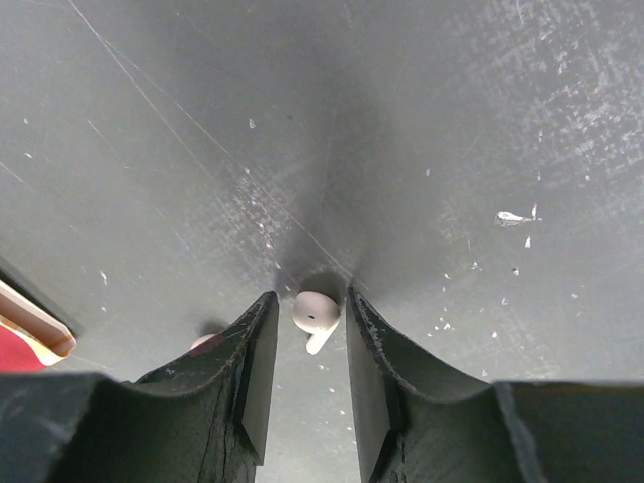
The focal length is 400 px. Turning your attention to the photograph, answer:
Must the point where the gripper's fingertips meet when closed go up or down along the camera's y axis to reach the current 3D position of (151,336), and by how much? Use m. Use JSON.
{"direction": "down", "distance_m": 0.022}

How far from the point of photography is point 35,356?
0.184m

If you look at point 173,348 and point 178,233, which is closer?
point 178,233

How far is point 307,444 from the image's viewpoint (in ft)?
0.666

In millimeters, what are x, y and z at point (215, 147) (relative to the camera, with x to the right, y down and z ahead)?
(-35, -32, 129)

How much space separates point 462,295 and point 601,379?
0.067m

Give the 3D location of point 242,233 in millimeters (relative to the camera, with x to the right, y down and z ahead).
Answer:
(-29, -4, 144)

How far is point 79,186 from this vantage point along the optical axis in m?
0.145

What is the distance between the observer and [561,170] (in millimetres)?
114

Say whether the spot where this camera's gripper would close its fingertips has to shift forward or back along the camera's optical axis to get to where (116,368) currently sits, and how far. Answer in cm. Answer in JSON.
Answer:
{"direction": "forward", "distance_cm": 4.8}

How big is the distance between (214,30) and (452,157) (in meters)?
0.078

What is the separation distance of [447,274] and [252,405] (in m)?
0.083

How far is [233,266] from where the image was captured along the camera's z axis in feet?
0.499

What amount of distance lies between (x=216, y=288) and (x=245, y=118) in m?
0.070

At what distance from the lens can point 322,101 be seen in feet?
0.380

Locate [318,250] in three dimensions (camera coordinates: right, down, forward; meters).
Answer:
(-0.001, 0.002, 0.142)

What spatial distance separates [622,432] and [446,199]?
3.89 inches

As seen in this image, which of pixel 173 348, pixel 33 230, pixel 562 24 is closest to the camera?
pixel 562 24

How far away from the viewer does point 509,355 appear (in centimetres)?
15.2

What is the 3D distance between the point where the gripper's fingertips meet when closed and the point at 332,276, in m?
0.012

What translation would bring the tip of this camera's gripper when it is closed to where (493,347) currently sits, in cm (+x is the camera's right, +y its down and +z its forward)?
(7.0, 1.9, 0.2)

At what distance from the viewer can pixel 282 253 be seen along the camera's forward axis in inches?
5.72

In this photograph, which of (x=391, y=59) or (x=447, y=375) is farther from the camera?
(x=391, y=59)

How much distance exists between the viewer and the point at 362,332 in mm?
101

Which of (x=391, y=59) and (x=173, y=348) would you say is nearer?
(x=391, y=59)

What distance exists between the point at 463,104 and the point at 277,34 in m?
0.055

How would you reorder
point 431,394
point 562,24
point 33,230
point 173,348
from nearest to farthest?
point 431,394 → point 562,24 → point 33,230 → point 173,348
